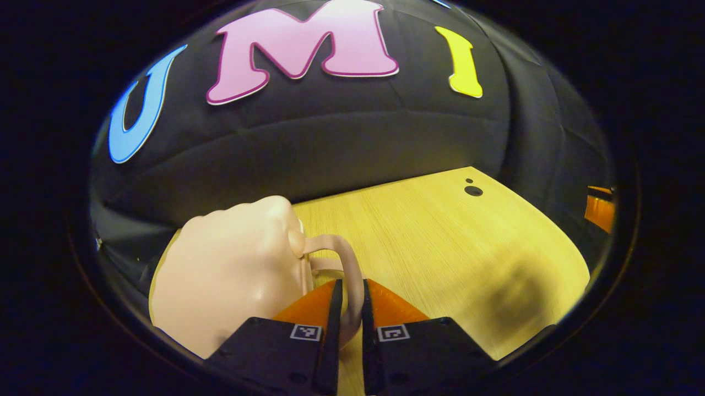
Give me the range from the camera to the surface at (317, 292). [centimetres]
Approximately 11 cm.
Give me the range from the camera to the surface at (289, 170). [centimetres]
Approximately 36 cm.
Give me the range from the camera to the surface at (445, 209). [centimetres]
Approximately 39 cm.
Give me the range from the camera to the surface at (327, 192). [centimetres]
Approximately 43 cm.
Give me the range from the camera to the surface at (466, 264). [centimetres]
Approximately 26 cm.
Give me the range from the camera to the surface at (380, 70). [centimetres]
Approximately 24 cm.
